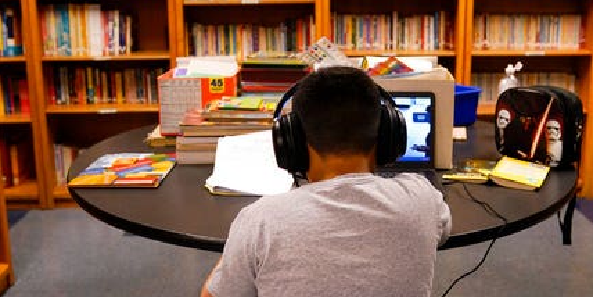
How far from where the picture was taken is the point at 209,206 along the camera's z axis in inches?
70.3

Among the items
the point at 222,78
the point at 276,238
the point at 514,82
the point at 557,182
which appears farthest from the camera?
the point at 514,82

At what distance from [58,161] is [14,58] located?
65 cm

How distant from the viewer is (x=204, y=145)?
214 centimetres

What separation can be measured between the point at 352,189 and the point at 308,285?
177 mm

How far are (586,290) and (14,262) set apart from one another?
8.45ft

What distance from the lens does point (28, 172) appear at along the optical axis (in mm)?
4297

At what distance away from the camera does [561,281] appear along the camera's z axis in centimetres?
301

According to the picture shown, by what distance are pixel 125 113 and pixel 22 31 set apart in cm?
75

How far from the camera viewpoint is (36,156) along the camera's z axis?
4.04 metres

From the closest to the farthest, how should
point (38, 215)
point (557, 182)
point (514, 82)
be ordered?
point (557, 182) < point (514, 82) < point (38, 215)

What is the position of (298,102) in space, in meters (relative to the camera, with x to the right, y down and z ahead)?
(0.00, -0.09, 1.33)

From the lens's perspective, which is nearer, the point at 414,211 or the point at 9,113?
the point at 414,211

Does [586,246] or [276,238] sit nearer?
[276,238]

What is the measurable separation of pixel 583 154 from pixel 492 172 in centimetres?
245

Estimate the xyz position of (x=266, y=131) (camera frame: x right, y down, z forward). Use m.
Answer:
(-0.09, -0.05, 2.15)

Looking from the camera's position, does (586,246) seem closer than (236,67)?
No

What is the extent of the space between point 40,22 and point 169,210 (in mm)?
2579

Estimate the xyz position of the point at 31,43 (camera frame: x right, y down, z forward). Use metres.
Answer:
(-1.44, -0.57, 3.85)

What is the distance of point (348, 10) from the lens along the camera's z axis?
13.7 ft

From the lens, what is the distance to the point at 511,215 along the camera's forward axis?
5.49ft

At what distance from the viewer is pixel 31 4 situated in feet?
12.5

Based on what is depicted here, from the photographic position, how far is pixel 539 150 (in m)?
2.04
